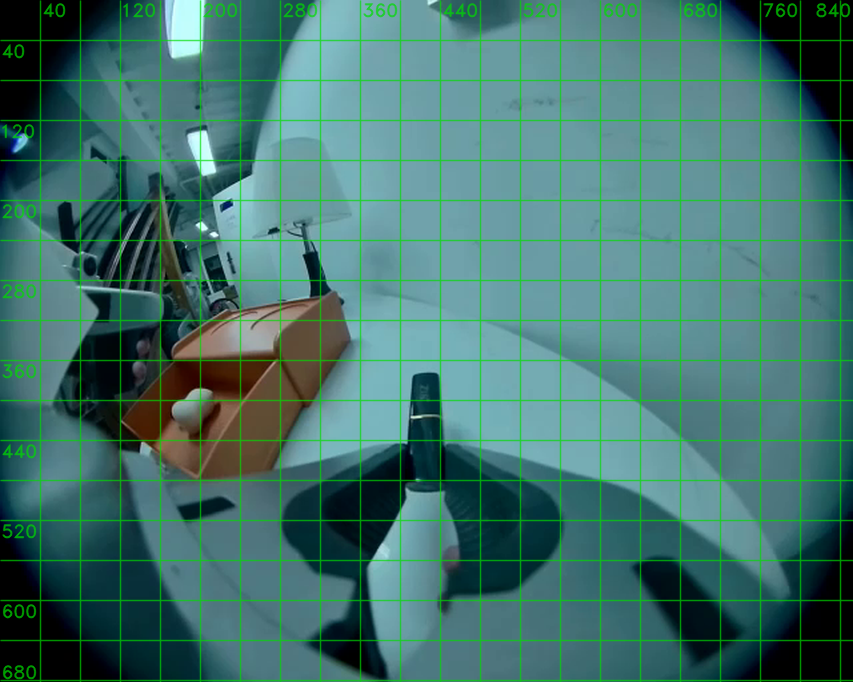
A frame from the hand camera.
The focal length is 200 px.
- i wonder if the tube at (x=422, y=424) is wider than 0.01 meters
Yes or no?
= Yes
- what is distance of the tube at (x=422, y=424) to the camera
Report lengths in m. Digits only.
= 0.115
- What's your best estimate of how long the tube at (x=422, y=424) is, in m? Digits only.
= 0.071
